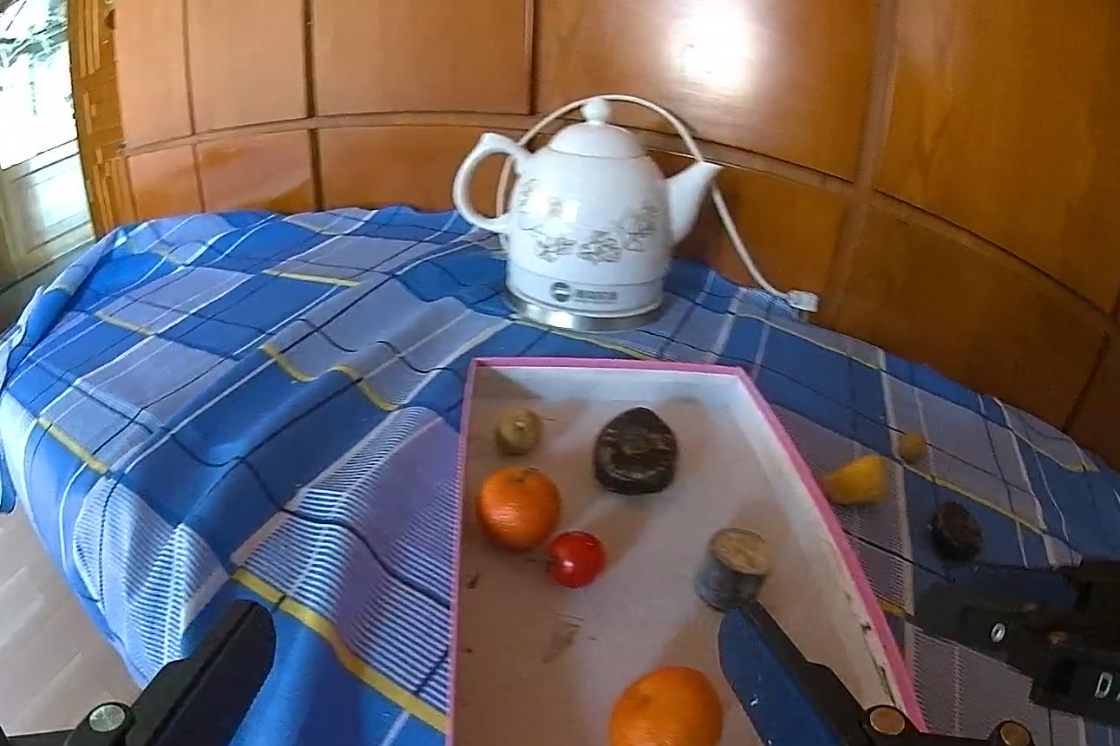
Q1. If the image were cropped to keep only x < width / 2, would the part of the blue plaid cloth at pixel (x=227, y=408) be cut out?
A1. No

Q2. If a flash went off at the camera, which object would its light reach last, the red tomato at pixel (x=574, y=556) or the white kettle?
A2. The white kettle

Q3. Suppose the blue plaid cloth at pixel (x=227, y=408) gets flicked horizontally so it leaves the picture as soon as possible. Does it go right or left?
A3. Left

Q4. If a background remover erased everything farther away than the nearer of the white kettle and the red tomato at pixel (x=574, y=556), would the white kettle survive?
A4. No

